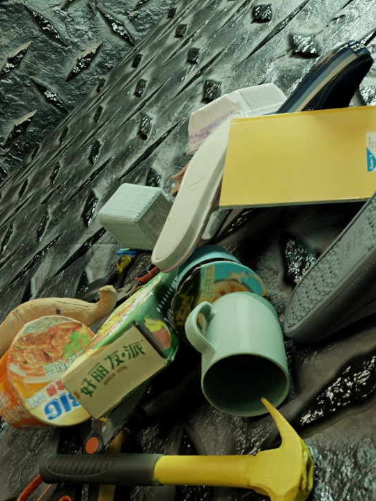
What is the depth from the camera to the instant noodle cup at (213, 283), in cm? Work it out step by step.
Opposite edges: (174, 329), (262, 281)
Physical size across the view ≈ 11.8 cm
Size in pixels = √((262 - 174)² + (329 - 281)²) = 100 px
Focal length ≈ 640 px
Depth = focal length · physical size / size in pixels = 640 · 11.8 / 100 = 75.5 cm
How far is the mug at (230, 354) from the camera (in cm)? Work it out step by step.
Opposite edges: (222, 296), (258, 415)
Physical size across the view ≈ 12.5 cm
Size in pixels = √((258 - 222)² + (415 - 296)²) = 124 px
Depth = focal length · physical size / size in pixels = 640 · 12.5 / 124 = 64.5 cm
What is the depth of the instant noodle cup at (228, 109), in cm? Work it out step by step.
Opposite edges: (187, 145), (286, 96)
Physical size across the view ≈ 17.2 cm
Size in pixels = √((286 - 187)² + (145 - 96)²) = 110 px
Depth = focal length · physical size / size in pixels = 640 · 17.2 / 110 = 100.1 cm
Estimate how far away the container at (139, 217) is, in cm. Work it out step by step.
Opposite edges: (97, 215), (168, 215)
Physical size across the view ≈ 12.0 cm
Size in pixels = 168 - 97 = 71 px
Depth = focal length · physical size / size in pixels = 640 · 12.0 / 71 = 108.2 cm
